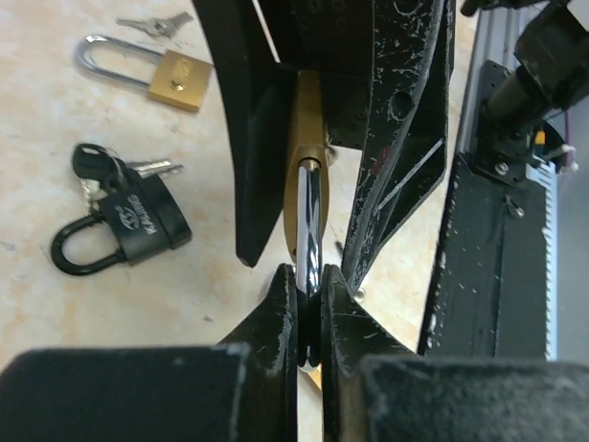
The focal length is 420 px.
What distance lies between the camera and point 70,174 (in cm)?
32.4

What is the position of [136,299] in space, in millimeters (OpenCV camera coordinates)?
(-111, 55, 296)

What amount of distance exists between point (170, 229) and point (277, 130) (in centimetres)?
14.6

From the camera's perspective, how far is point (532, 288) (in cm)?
39.3

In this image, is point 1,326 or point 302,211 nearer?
point 302,211

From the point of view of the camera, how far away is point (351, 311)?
0.098m

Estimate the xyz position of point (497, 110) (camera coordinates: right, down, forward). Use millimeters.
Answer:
(234, -127, 465)

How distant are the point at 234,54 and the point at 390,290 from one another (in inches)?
9.98

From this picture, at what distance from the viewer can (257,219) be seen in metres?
0.190

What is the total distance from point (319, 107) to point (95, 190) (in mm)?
228

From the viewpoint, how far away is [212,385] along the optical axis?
1.29 inches

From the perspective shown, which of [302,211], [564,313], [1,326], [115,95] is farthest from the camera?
[564,313]

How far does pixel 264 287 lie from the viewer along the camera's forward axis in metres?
0.326

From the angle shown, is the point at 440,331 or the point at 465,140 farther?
the point at 465,140

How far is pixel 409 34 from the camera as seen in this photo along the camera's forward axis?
0.126 metres

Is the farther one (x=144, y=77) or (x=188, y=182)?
(x=144, y=77)

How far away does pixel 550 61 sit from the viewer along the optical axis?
1.277 ft

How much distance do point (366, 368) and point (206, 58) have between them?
0.429 metres

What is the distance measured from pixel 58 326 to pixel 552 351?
404 millimetres

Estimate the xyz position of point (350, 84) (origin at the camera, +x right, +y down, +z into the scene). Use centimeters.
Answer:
(2.4, -5.8, 17.6)

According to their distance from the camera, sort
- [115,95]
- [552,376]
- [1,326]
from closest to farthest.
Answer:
1. [552,376]
2. [1,326]
3. [115,95]

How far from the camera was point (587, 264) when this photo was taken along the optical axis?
43.0 centimetres

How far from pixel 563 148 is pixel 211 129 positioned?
0.433m
